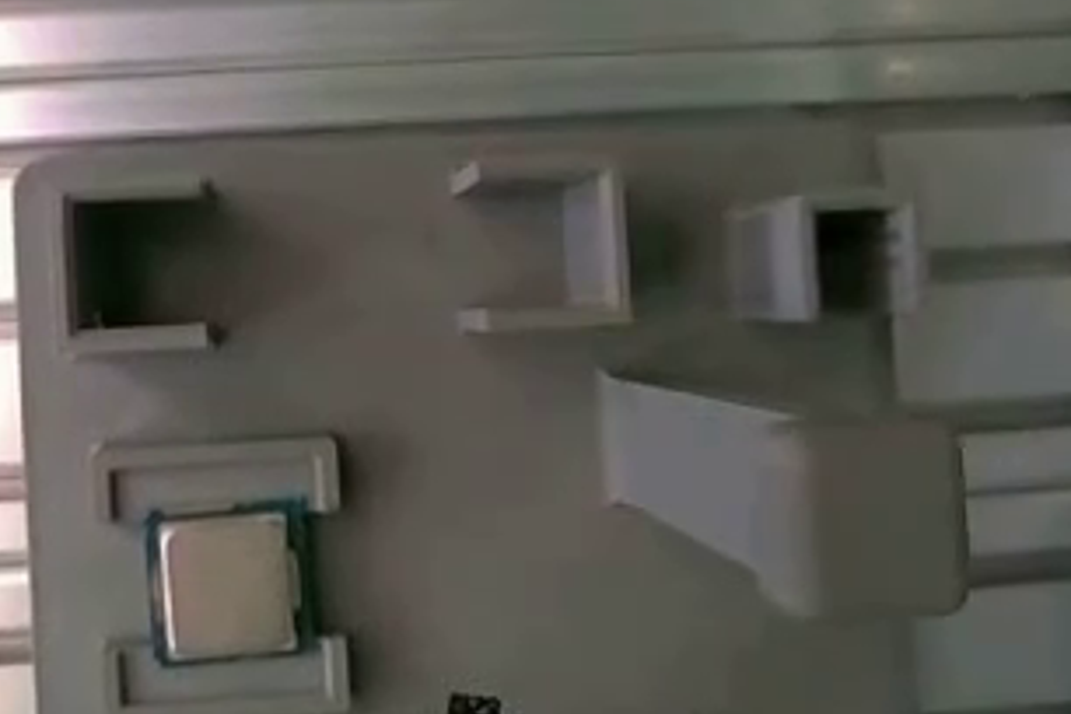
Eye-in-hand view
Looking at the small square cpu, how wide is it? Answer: My estimate is 3.7 cm.
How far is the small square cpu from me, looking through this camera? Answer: The camera is 32.4 cm from the small square cpu.
